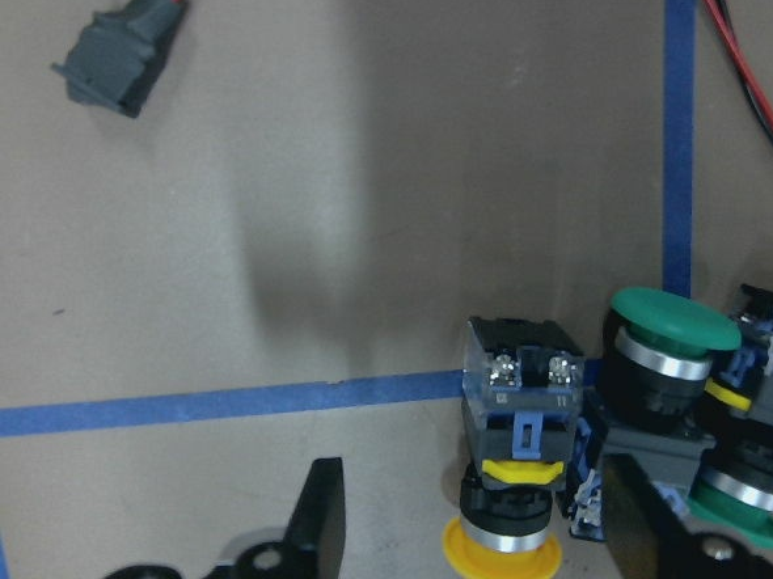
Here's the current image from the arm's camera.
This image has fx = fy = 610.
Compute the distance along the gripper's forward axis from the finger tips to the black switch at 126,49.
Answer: ~2 centimetres
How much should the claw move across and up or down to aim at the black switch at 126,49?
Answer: Left: 9 centimetres; up: 12 centimetres
